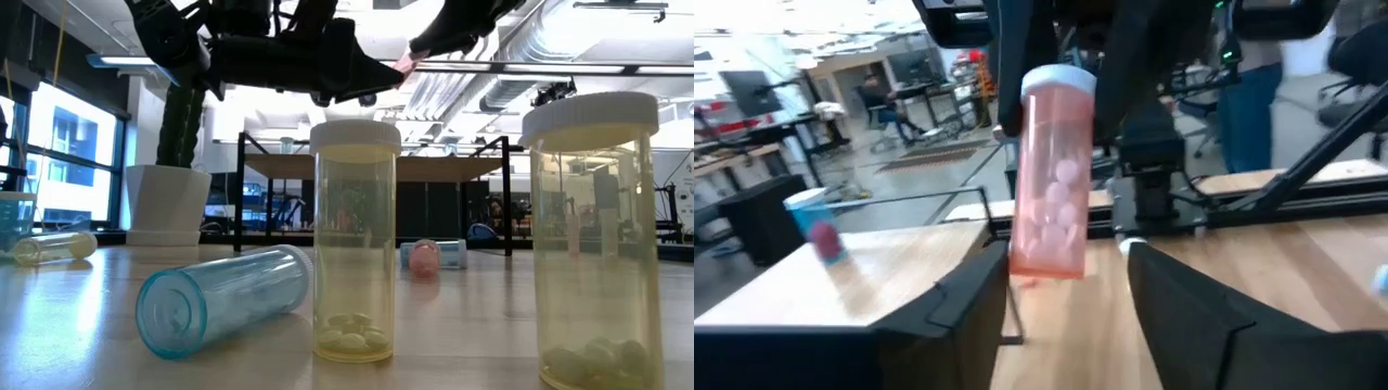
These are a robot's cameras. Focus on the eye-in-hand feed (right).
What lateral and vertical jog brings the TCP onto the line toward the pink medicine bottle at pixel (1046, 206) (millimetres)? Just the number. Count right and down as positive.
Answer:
-9, -17
